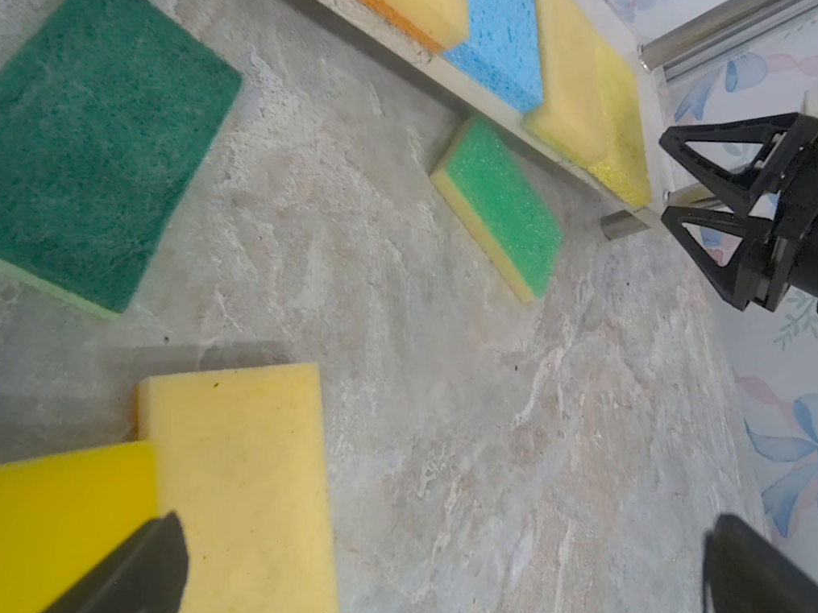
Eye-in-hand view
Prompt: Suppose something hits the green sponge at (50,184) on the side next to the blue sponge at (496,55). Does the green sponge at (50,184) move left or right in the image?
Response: Left

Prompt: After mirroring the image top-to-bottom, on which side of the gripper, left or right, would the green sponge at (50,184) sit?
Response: Left

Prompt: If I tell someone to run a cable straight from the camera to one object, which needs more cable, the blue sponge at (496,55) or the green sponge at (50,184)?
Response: The blue sponge

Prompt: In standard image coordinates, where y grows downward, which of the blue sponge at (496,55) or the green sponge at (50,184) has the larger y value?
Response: The green sponge

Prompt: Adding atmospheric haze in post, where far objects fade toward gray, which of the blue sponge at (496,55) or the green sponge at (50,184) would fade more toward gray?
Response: The blue sponge

